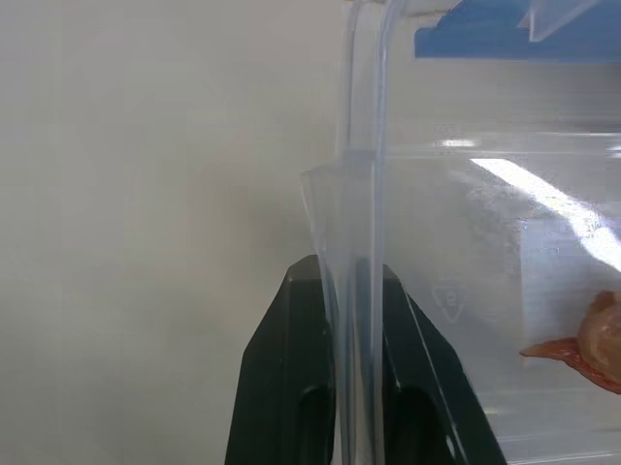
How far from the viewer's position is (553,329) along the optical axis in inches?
4.97

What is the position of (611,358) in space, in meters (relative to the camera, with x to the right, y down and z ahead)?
(0.095, 0.040, 0.119)

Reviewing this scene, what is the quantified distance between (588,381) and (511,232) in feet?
0.190

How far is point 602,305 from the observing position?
12.4cm

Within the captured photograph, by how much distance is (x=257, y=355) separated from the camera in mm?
65

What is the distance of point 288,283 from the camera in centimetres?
7.6

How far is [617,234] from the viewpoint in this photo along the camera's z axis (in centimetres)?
12.6

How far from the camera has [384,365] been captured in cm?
6.4

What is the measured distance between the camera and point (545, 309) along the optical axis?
0.126 m

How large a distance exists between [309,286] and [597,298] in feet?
0.355

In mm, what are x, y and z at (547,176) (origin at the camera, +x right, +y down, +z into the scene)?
(79, -19, 127)

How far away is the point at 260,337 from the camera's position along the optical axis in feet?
0.221

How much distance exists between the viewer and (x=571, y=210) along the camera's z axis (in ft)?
0.413

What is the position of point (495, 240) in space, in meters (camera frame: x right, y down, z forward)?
(0.061, 0.002, 0.125)
